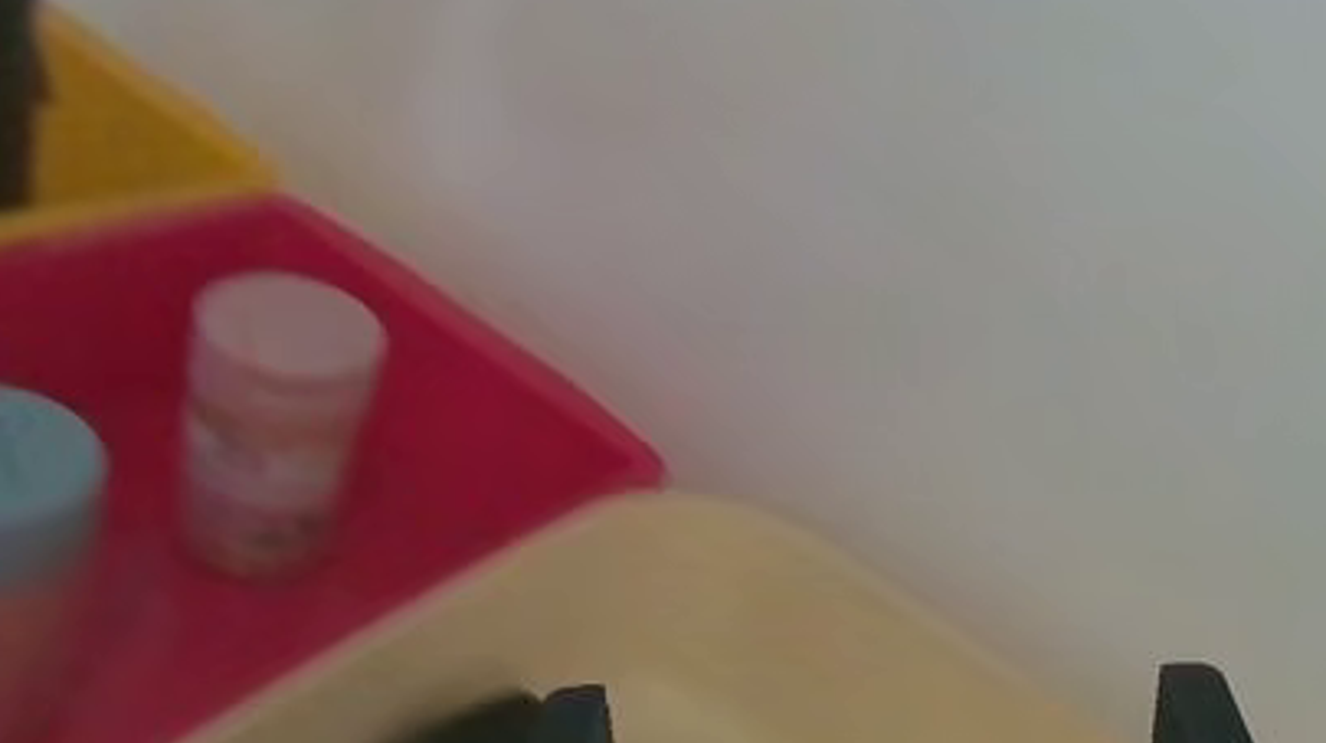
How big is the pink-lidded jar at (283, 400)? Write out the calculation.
Actual size ≈ 8.8 cm
Endpoints: (268, 575), (294, 275)
Size in the image = sqrt((294 - 268)^2 + (575 - 275)^2) = 301 px
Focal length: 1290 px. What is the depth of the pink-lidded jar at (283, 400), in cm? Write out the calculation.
Distance from the camera = focal length * actual size / size in the image = 1290 * 8.8 / 301 = 37.7 cm
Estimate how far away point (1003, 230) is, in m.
0.394
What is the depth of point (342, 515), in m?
0.397
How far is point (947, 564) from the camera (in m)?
0.437
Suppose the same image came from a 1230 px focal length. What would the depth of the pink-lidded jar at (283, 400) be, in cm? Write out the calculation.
Distance from the camera = focal length * actual size / size in the image = 1230 * 8.8 / 301 = 36.0 cm
